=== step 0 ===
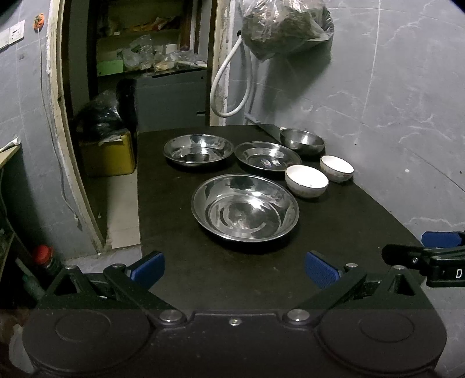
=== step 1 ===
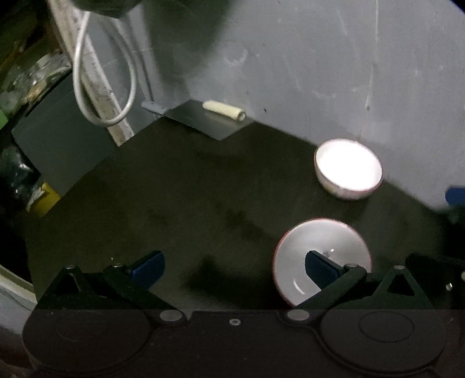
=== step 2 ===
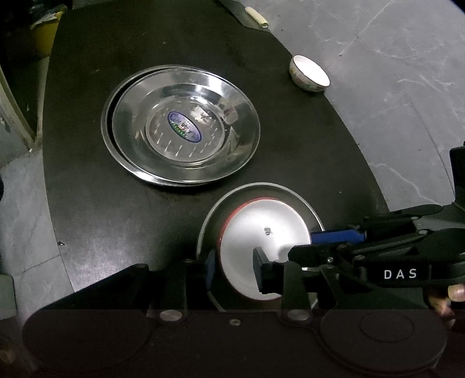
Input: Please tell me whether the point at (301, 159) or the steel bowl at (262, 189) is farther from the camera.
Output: the point at (301, 159)
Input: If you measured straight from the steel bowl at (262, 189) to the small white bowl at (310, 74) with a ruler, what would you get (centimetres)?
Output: approximately 29.7 cm
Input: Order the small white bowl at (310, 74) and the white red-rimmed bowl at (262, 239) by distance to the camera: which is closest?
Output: the white red-rimmed bowl
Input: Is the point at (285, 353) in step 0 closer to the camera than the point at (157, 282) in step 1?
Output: yep
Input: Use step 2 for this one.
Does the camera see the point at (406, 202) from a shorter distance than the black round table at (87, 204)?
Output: nope
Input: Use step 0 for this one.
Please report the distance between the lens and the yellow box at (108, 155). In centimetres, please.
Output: approximately 153.8 cm
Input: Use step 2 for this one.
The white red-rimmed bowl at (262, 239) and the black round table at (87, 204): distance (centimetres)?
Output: approximately 16.9 cm
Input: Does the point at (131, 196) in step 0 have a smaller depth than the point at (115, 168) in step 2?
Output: nope
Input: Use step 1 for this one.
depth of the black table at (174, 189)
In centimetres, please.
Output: approximately 29.1 cm
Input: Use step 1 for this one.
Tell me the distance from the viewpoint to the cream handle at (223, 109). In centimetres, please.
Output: approximately 37.1 cm
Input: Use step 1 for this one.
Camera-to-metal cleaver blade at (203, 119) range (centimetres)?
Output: approximately 38.3 cm
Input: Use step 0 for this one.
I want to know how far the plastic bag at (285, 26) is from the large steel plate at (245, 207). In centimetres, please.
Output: approximately 46.4 cm
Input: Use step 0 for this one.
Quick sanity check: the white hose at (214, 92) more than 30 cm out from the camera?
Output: yep
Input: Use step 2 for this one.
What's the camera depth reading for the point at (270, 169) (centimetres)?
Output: approximately 26.8 cm
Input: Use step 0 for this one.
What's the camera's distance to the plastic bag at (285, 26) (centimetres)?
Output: approximately 40.3 cm
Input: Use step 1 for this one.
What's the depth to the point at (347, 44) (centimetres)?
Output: approximately 17.3 cm
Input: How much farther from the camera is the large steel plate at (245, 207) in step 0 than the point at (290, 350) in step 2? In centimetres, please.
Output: 30.1 cm
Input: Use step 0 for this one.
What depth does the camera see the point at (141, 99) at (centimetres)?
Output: approximately 106.0 cm
